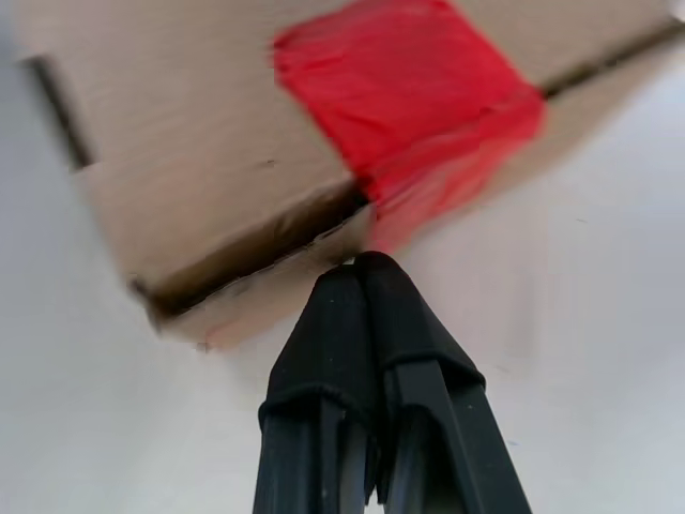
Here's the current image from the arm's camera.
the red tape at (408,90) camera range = 7.7 cm
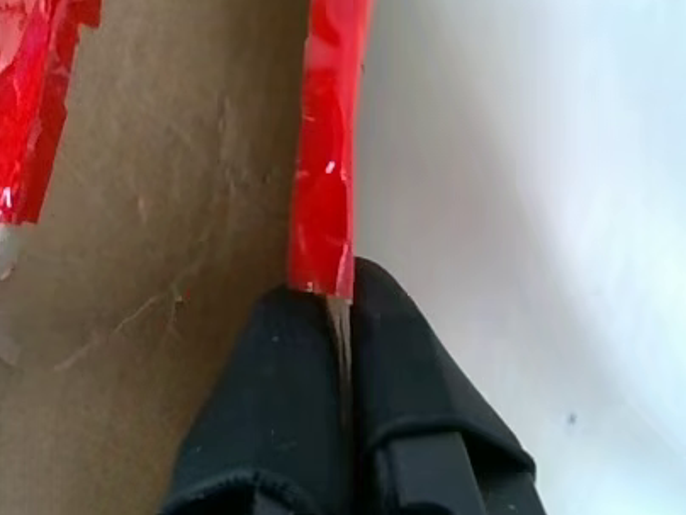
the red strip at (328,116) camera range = 8.1 cm
